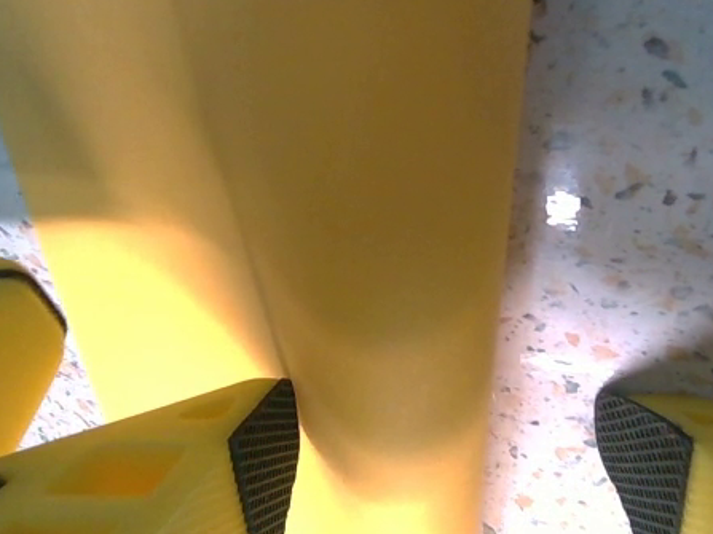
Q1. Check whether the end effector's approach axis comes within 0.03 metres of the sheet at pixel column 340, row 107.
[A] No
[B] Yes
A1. A

